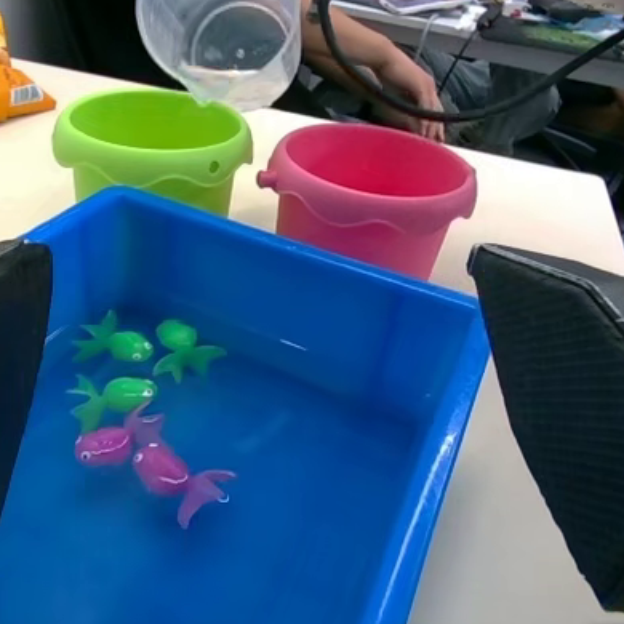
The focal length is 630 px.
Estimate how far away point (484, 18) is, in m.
1.084
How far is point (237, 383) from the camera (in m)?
0.304
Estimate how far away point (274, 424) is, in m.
0.283
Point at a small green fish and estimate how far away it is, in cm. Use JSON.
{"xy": [124, 396], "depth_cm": 28.0}
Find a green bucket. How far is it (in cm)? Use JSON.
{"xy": [181, 152], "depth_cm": 33.1}
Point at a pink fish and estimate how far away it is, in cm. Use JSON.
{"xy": [162, 472], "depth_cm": 24.5}
